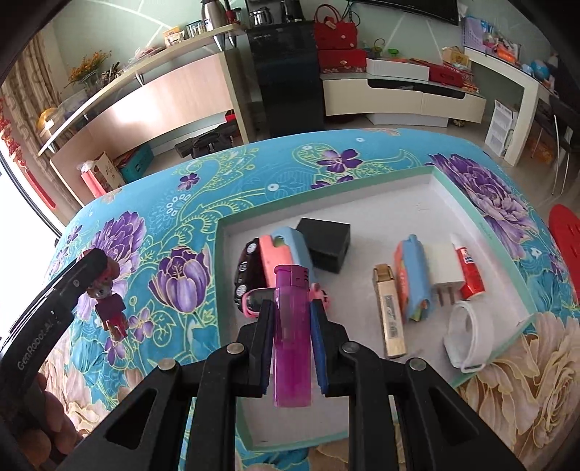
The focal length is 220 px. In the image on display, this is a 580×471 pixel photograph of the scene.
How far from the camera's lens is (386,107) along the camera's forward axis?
3.464 ft

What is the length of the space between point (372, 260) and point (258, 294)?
0.389ft

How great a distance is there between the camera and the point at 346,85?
95.1 centimetres

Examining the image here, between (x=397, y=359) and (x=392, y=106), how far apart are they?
4.659ft

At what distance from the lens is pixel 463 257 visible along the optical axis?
0.17 meters

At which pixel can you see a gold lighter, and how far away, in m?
(390, 319), 0.155 m

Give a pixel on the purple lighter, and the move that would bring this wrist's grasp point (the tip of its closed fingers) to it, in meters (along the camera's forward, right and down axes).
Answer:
(292, 337), offset (-0.019, 0.001, 0.010)

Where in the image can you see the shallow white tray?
[471,203]

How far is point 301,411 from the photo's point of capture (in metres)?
0.14

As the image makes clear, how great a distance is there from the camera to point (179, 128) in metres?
1.34

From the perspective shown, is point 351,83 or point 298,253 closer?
point 298,253

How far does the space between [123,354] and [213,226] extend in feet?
0.67

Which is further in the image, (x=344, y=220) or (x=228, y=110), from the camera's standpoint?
(x=228, y=110)

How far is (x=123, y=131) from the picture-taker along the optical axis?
108.1cm

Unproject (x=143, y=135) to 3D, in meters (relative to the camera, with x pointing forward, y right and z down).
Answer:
(1.158, -1.015, -0.794)

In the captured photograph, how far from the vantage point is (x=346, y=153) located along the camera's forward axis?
1.030ft

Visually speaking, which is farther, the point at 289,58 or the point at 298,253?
the point at 289,58

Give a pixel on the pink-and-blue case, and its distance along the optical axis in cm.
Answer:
[283, 254], 18.6 cm

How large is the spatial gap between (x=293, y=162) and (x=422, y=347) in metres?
0.29

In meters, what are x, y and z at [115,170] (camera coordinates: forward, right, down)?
(1.095, -1.176, -0.534)

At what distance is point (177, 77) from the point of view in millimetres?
899
